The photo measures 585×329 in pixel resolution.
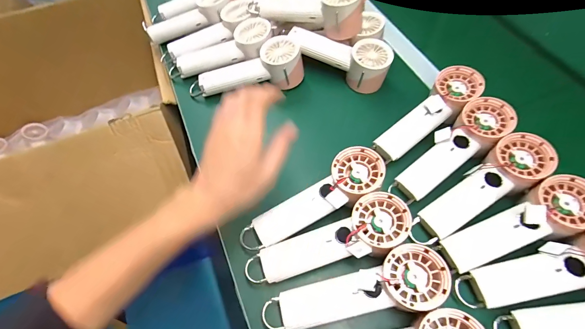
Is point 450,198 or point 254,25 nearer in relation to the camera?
point 450,198

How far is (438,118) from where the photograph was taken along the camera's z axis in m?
0.425

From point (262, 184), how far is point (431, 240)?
21.8 centimetres

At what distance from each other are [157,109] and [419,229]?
46.0cm

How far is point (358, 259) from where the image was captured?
33.7 cm

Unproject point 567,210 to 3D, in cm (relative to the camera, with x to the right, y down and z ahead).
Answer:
(30.8, 5.2, 33.6)

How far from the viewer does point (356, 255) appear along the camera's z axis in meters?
0.334

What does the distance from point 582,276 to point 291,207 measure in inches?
12.39

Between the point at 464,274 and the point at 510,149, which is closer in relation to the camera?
the point at 464,274

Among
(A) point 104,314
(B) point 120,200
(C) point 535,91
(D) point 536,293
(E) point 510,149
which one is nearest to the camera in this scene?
(A) point 104,314

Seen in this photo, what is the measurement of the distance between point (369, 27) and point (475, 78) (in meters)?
0.186

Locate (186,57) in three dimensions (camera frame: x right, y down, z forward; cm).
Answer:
(-18.8, -19.0, 53.3)

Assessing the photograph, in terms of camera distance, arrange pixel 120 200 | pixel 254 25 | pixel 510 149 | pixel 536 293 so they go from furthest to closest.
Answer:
pixel 120 200
pixel 254 25
pixel 510 149
pixel 536 293

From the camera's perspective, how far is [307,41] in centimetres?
48.5

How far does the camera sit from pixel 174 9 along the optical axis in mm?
606

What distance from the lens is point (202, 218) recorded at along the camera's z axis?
12.16 inches

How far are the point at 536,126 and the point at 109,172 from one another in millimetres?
1132

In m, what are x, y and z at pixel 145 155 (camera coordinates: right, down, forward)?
(-0.266, -0.016, 0.542)

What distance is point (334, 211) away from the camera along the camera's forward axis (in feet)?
1.207

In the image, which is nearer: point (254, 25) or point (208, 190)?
point (208, 190)

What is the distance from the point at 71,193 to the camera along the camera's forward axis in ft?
1.818

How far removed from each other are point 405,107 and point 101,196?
58.0 centimetres

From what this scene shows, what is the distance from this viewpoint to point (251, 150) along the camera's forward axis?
1.058ft
